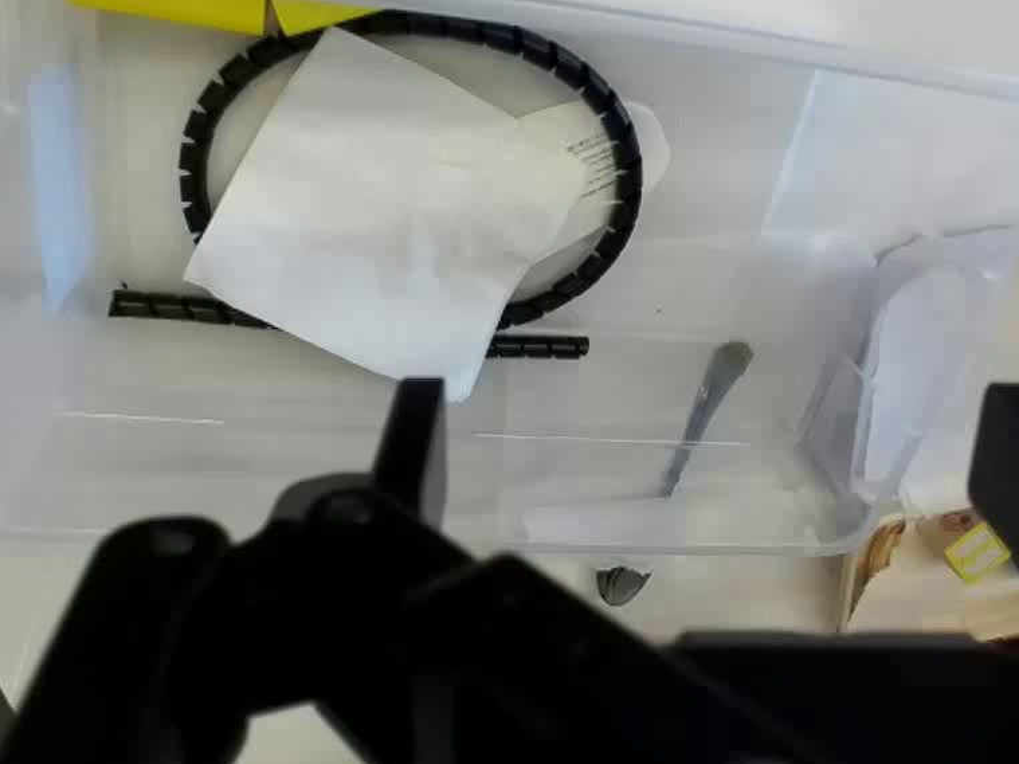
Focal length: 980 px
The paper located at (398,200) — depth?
39.8 centimeters.
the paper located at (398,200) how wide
12.1 centimeters.
